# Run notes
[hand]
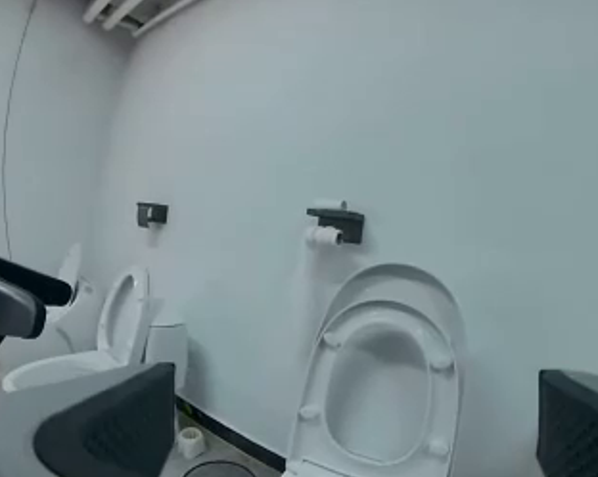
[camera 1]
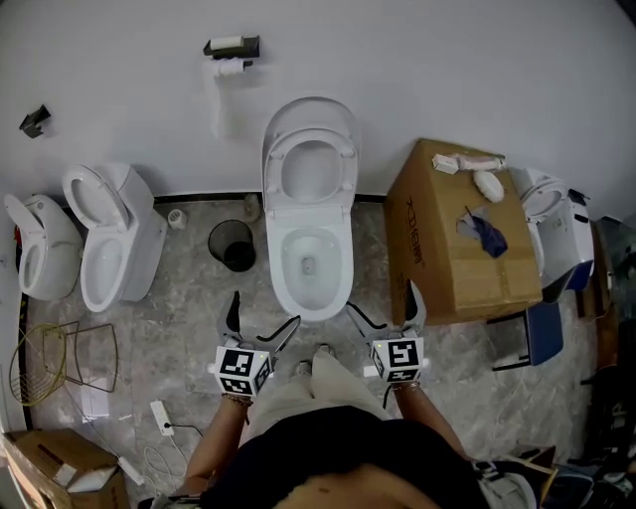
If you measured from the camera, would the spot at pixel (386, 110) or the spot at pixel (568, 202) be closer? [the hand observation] The spot at pixel (568, 202) is closer to the camera.
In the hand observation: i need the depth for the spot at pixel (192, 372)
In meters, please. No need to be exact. Somewhere near 1.4 m.
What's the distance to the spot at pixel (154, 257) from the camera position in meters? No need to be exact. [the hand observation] That's 1.6 m.
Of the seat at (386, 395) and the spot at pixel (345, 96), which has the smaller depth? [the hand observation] Should be the seat at (386, 395).
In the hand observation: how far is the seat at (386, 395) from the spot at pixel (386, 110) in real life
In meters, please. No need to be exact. They're about 0.9 m apart.
